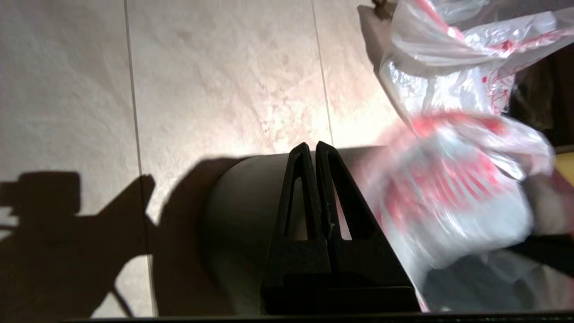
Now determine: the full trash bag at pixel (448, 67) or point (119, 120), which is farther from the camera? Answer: The full trash bag at pixel (448, 67), by depth.
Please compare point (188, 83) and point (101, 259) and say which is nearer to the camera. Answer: Point (101, 259), I think.
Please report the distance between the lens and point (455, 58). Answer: Roughly 0.489 metres from the viewpoint.
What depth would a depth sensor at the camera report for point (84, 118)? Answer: Estimated at 0.339 metres.
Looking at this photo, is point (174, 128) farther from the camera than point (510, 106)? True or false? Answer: false
